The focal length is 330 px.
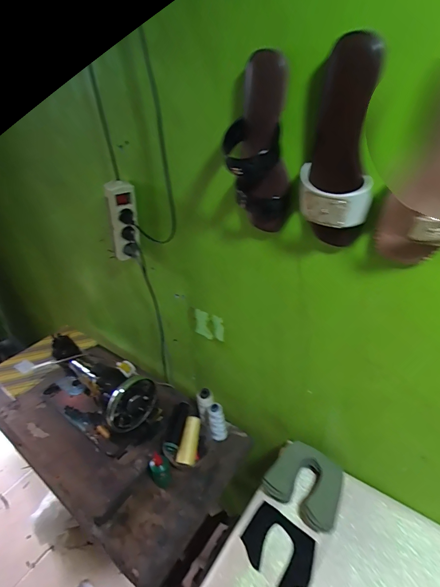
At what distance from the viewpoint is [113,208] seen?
2.300ft

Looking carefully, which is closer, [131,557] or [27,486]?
[131,557]

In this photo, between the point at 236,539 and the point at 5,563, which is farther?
the point at 5,563

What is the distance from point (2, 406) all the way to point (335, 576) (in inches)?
37.53

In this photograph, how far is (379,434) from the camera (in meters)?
0.660

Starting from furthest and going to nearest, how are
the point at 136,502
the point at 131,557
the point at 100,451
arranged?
the point at 100,451 > the point at 136,502 > the point at 131,557

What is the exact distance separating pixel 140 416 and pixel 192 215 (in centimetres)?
50.6

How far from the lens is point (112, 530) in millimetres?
703

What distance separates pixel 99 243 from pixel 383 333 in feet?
2.397

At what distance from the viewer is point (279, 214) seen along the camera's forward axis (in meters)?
0.508

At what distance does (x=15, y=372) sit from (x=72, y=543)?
2.514ft

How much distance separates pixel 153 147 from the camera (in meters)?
0.627

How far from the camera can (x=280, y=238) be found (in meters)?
0.560

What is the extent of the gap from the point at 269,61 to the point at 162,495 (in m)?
0.860

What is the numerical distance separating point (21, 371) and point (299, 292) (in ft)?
3.174

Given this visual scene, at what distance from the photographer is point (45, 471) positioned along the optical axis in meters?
0.824

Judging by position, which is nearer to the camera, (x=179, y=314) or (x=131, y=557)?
(x=131, y=557)

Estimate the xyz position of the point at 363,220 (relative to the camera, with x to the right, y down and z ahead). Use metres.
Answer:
(0.188, -0.096, 0.431)

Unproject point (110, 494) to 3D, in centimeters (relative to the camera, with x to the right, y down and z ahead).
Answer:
(-25.8, 47.1, 77.3)

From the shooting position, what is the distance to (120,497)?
0.761 meters

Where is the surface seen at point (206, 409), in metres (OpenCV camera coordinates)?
(-0.036, 0.302, 0.859)

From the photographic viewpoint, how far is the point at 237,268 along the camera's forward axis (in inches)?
26.97

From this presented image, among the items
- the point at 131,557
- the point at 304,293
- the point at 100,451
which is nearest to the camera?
the point at 304,293
